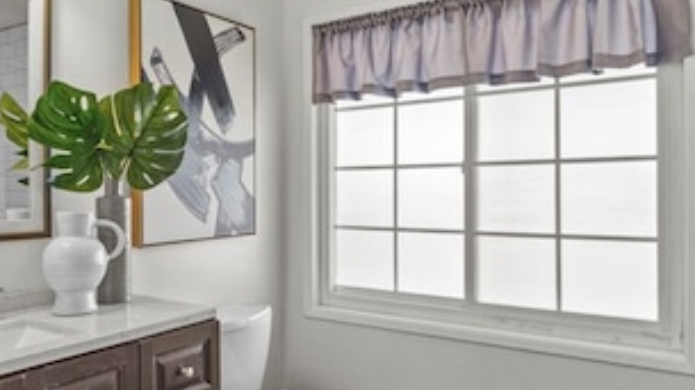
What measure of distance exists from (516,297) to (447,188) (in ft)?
1.72

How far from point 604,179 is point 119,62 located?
1.80 m

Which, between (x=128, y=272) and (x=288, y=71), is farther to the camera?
(x=288, y=71)

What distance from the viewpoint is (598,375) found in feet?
7.66

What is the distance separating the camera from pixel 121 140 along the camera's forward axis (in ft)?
6.37

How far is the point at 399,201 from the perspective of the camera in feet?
9.45

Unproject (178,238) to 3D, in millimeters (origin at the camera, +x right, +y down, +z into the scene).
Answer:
(-658, 167, 2473)

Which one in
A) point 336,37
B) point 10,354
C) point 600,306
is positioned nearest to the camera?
point 10,354

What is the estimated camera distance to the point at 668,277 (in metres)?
2.26

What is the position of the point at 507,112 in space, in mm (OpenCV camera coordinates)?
(625, -326, 2588)

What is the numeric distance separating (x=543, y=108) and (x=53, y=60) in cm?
177

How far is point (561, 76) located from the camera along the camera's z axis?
2.39 m

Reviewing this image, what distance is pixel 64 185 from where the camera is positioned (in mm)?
1870

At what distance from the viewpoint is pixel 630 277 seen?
235 centimetres

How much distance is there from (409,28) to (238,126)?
837mm

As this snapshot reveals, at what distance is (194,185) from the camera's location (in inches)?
101

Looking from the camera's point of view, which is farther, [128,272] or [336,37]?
[336,37]

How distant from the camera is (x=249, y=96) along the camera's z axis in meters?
2.84

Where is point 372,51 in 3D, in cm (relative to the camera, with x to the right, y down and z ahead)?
(10, -63, 283)

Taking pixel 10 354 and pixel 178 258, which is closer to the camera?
pixel 10 354

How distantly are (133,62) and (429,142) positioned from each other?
1.25 metres

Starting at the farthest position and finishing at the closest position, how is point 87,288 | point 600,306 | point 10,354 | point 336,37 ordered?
point 336,37 > point 600,306 > point 87,288 > point 10,354

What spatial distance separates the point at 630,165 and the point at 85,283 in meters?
1.87
